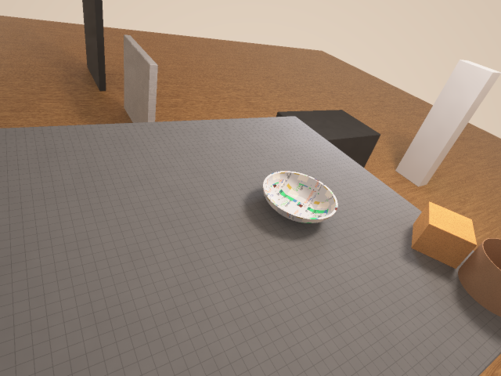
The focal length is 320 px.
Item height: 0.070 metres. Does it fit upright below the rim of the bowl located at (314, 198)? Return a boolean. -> False
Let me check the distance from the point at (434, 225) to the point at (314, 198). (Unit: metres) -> 0.263
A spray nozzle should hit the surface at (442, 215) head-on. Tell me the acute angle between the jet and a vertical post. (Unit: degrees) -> 0
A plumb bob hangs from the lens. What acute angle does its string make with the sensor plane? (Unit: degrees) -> 35
